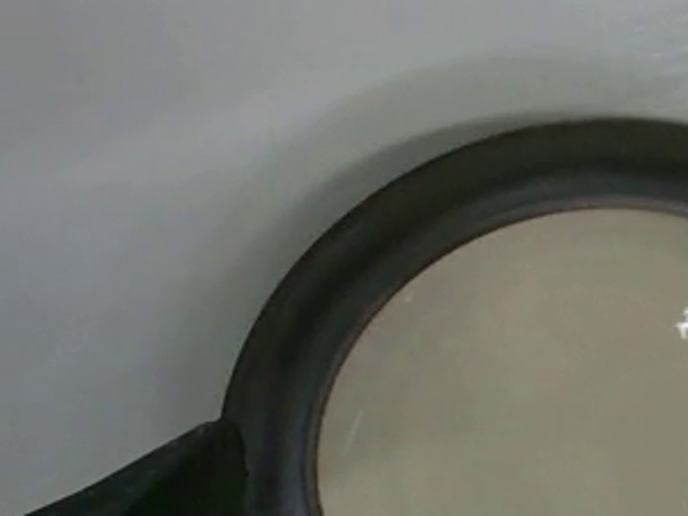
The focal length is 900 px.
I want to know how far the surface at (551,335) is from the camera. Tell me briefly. 26.0 centimeters, roughly.
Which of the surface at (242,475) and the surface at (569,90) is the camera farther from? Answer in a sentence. The farther one is the surface at (569,90).
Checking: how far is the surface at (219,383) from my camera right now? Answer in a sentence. The depth is 28.0 centimeters.
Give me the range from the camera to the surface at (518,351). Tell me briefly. Approximately 26.2 centimeters.
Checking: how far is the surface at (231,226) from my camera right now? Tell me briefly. 26.5 centimeters, roughly.
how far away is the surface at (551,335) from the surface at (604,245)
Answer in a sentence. My estimate is 3.2 centimeters.
